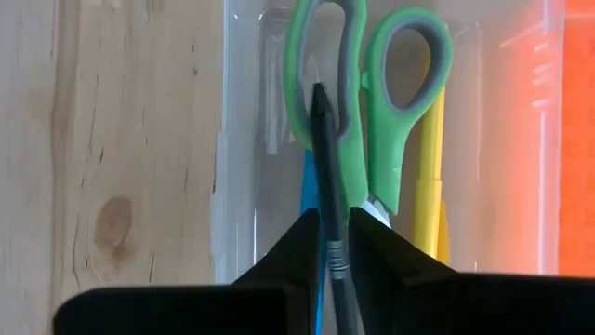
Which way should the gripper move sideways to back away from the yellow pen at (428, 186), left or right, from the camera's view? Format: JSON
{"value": "left"}
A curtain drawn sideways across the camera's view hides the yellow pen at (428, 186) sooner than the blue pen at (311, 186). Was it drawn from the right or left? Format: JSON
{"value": "right"}
